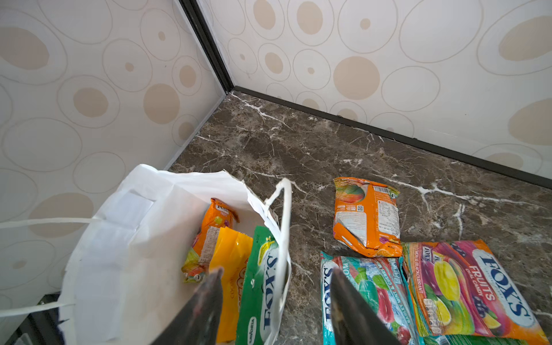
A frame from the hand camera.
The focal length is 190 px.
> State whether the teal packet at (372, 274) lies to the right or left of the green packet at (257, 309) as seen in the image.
Right.
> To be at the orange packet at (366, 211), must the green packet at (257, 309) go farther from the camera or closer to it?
Farther.
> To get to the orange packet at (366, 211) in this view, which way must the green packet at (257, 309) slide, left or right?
Right.
